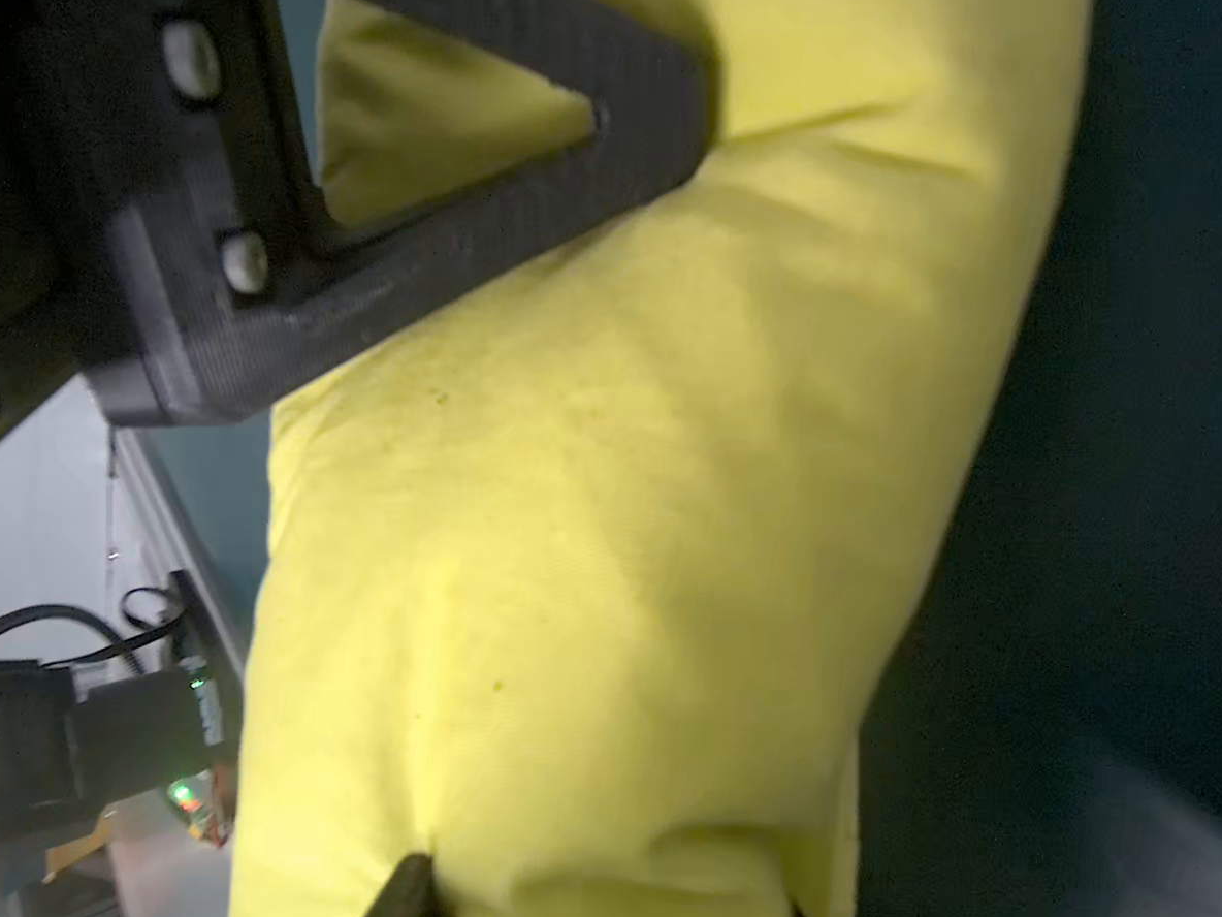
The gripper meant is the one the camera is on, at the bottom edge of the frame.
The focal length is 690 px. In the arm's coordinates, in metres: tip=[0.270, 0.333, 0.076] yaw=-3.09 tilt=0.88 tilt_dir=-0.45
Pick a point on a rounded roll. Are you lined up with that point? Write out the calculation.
Rounded roll: pixel (632, 540)
Where the gripper would land if lowered straight down: (564, 904)
Error right in the image: about 0.013 m
Error up in the image: about 0.048 m
Image right, in the arm's axes = (cos(yaw), sin(yaw)) = (cos(-3.09), sin(-3.09)) = (-0.999, -0.052)
Image up, in the arm's axes = (-sin(yaw), cos(yaw)) = (0.052, -0.999)
Move = error right * image right + error up * image up = 0.013 * (-0.999, -0.052) + 0.048 * (0.052, -0.999) = (-0.010, -0.049) m
New position = tip + move = (0.270, 0.333) + (-0.010, -0.049) = (0.260, 0.284) m
Length of the move = sqrt((-0.010)^2 + (-0.049)^2) = 0.050 m
Lined up (within 0.02 m)? 0.050 >= 0.02, so no
